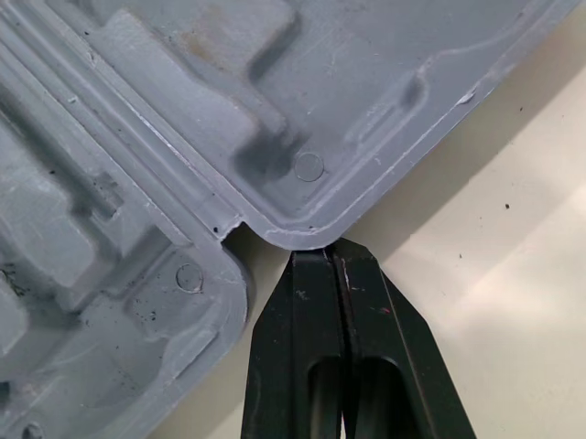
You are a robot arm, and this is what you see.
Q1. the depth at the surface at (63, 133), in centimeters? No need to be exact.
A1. Roughly 9 cm

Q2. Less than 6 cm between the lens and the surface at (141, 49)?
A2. Nope

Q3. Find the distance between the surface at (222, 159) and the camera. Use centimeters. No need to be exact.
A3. Roughly 9 cm

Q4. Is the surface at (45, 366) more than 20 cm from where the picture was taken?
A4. Nope

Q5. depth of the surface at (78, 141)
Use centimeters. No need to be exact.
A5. Roughly 9 cm

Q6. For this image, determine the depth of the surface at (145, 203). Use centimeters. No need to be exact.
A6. Roughly 9 cm

